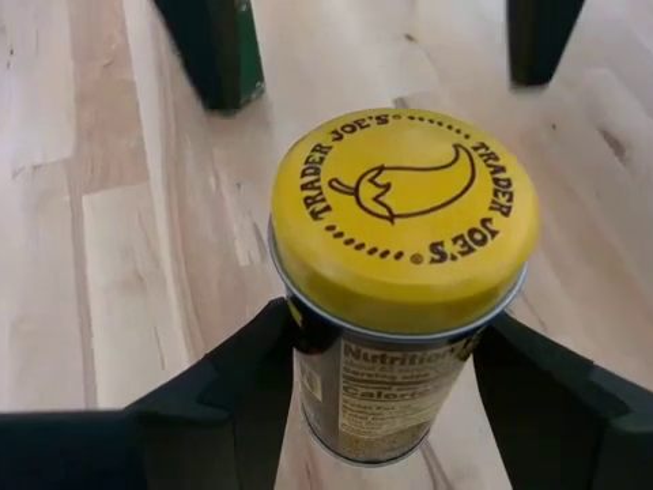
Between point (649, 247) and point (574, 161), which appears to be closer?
point (649, 247)

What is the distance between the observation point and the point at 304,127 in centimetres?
31.7

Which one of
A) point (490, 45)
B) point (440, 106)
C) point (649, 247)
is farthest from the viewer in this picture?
point (490, 45)

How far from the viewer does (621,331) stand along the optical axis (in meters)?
0.24

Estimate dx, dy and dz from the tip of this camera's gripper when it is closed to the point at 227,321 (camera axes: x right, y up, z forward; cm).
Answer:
(-7.1, -2.4, 14.4)

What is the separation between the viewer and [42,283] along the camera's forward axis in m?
0.27

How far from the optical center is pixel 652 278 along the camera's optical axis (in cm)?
25.7

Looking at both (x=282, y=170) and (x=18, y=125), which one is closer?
(x=282, y=170)

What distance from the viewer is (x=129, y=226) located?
283 millimetres

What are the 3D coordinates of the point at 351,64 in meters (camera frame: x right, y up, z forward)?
(0.020, 0.141, 0.345)

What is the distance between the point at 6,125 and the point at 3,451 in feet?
1.20

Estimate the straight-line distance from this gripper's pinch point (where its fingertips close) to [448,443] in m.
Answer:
0.15

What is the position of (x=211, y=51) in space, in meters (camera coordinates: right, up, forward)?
(-0.019, 0.033, 0.075)

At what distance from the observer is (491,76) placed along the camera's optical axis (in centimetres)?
33.6

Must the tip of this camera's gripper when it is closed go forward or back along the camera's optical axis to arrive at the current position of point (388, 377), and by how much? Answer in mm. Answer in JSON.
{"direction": "back", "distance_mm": 24}

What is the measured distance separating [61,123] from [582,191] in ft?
1.20

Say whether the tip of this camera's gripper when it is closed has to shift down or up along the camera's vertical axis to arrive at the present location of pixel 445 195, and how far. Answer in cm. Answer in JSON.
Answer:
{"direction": "up", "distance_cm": 2.8}

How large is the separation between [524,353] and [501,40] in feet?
1.15

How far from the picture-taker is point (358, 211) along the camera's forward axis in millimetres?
72

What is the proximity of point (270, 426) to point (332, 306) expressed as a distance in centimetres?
2.6

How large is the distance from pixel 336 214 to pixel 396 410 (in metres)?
0.05

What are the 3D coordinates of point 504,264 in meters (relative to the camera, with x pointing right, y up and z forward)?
(0.028, -0.003, 0.068)

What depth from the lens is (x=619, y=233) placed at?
27.1 cm

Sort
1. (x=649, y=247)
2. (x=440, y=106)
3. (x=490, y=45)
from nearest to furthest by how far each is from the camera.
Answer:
(x=649, y=247) → (x=440, y=106) → (x=490, y=45)

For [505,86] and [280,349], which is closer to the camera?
[280,349]

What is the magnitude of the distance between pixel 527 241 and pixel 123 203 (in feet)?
0.91

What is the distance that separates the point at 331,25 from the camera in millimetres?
366
